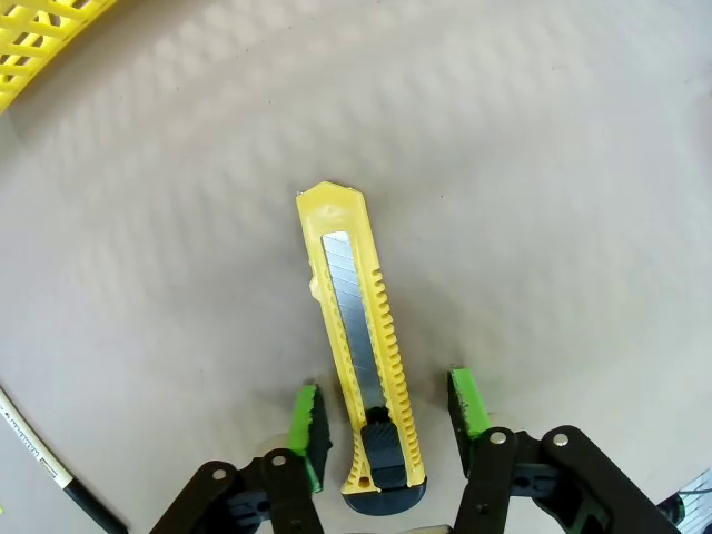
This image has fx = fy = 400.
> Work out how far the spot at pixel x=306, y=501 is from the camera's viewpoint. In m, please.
It's about 0.082 m away.
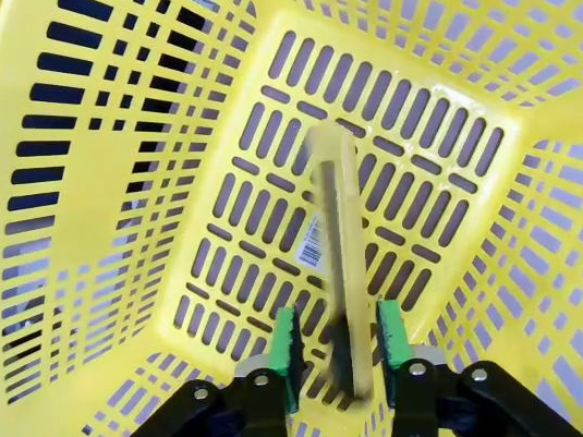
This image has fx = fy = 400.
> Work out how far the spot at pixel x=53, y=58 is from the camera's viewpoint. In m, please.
It's about 0.121 m away.
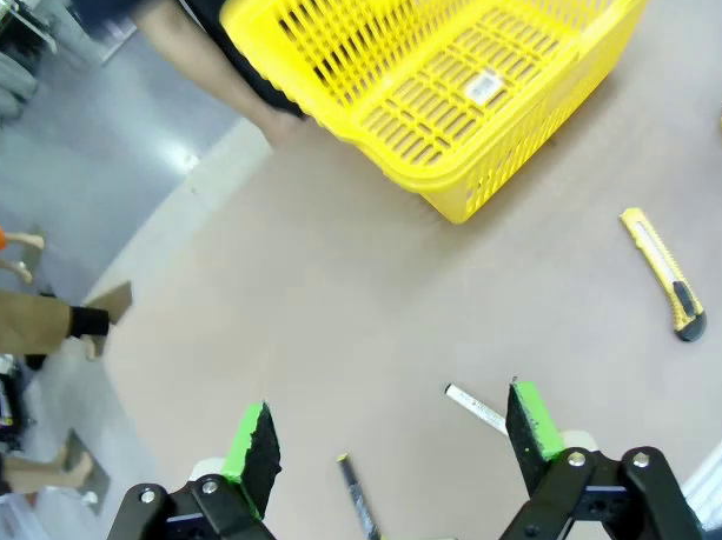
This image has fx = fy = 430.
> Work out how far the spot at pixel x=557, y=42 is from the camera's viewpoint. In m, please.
It's about 0.418 m away.
